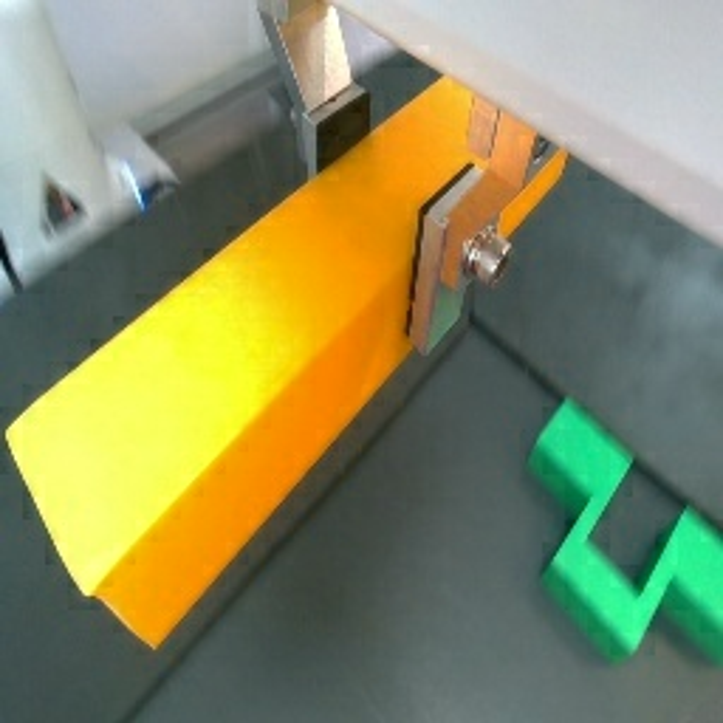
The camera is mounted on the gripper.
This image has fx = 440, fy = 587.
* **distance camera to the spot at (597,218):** 368 millimeters
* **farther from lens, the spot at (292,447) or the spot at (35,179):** the spot at (35,179)
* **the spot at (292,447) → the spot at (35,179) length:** 334 millimeters
